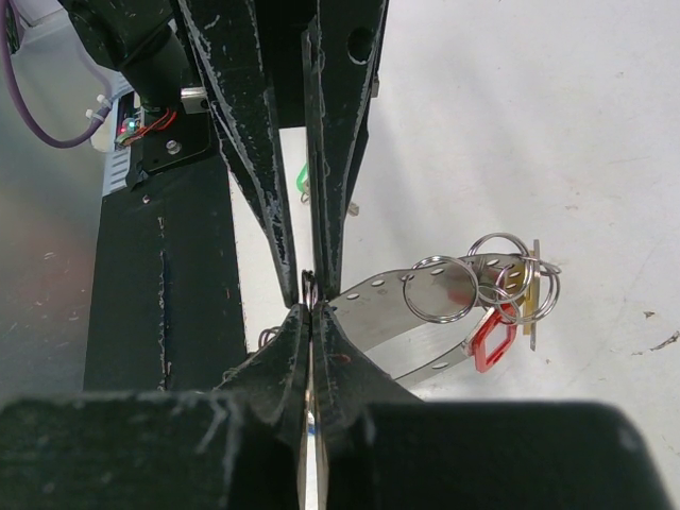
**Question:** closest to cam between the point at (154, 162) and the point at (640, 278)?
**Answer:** the point at (640, 278)

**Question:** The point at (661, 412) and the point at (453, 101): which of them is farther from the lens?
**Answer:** the point at (453, 101)

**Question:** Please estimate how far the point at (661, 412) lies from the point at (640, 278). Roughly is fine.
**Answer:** 3 inches

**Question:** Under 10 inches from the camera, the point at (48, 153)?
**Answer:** no

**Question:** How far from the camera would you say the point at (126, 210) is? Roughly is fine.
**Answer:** 16 inches

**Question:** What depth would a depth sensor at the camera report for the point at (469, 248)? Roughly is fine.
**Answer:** 12 inches

